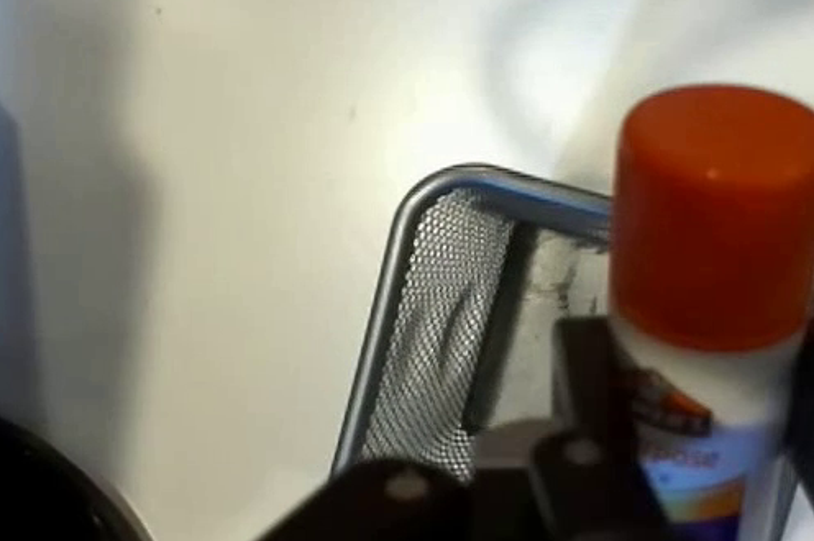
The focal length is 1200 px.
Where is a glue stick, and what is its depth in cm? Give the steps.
Pixel: (727, 146)
Edge pixels: (612, 329), (795, 357)
Size in the image = √((795 − 612)² + (357 − 329)²) = 185 px
Physical size ≈ 2.3 cm
Distance from the camera = focal length × physical size / size in the image = 1200 × 2.3 / 185 = 14.9 cm
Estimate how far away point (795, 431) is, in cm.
17.0
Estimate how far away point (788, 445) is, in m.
0.168
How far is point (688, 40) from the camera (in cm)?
36.5
